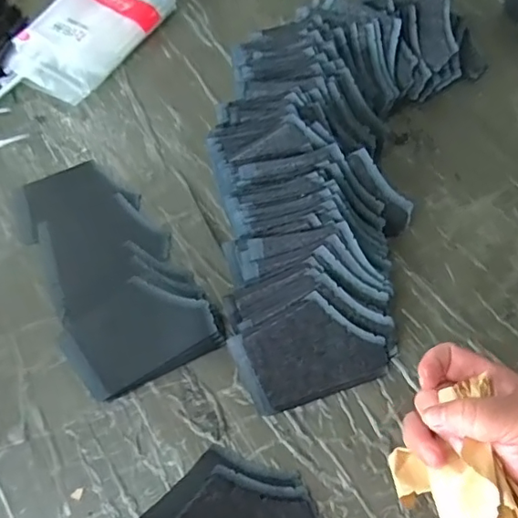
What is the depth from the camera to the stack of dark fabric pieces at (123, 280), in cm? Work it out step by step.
Edges: (60, 170), (163, 375)
True size across the view ≈ 19.0 cm
Size in pixels = √((163 - 60)² + (375 - 170)²) = 229 px
Focal length ≈ 530 px
Depth = focal length × true size / size in pixels = 530 × 19.0 / 229 = 44.0 cm
